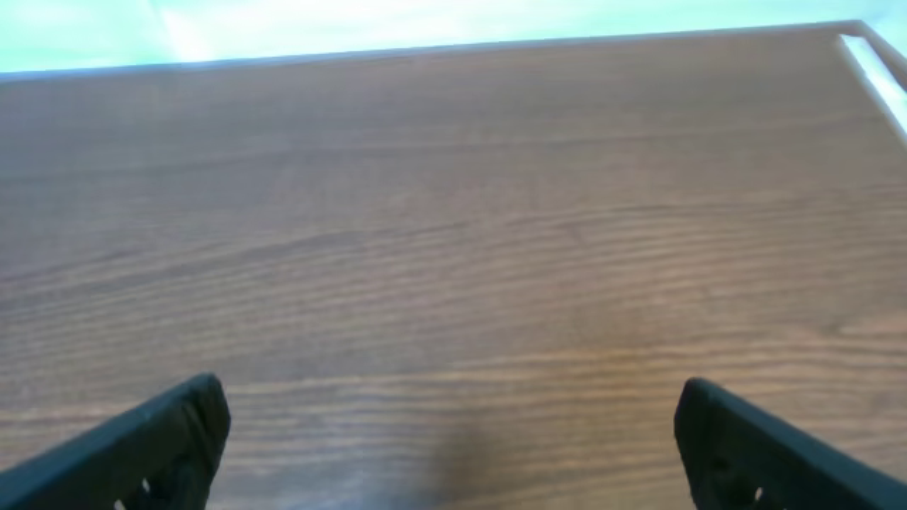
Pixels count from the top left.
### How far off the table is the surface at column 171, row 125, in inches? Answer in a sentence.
It's 0 in up.

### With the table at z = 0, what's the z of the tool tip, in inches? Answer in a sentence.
The drop is 8 in.

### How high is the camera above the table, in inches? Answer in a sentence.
The camera is at 12 in.

